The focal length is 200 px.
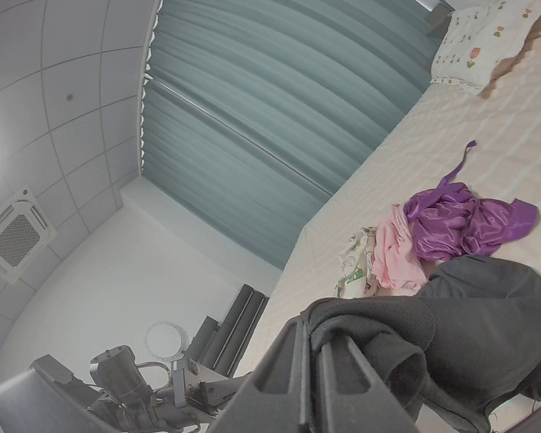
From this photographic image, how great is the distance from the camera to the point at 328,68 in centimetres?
123.6

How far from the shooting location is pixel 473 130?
33.4 cm

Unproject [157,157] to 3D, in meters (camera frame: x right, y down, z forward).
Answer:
(-1.642, -0.819, 2.676)

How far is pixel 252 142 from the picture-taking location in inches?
75.62

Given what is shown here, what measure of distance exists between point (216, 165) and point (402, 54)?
209.9 centimetres

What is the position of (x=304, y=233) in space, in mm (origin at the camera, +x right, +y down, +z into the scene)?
(287, 149, 1679)

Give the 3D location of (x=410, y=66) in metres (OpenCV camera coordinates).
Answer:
(0.935, -1.072, 0.975)

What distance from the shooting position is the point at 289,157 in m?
1.850

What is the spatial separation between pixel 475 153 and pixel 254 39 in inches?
68.45

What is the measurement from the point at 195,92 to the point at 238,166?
0.899 m

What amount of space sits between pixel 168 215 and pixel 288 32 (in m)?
2.749

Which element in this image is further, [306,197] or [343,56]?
[306,197]

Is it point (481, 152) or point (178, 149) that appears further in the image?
point (178, 149)

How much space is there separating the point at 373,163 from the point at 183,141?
214.5cm

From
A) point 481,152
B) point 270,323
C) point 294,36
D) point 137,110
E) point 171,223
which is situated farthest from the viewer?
point 171,223

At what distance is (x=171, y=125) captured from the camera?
7.277ft

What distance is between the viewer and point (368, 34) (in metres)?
0.970

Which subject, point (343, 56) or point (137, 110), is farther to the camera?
point (137, 110)

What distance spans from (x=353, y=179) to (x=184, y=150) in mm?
2047

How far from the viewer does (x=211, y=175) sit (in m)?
2.431

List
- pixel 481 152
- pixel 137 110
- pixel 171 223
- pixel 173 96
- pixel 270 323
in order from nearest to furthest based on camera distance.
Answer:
pixel 481 152 → pixel 270 323 → pixel 173 96 → pixel 137 110 → pixel 171 223

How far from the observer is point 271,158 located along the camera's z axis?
6.361 feet

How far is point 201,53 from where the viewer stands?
1529mm
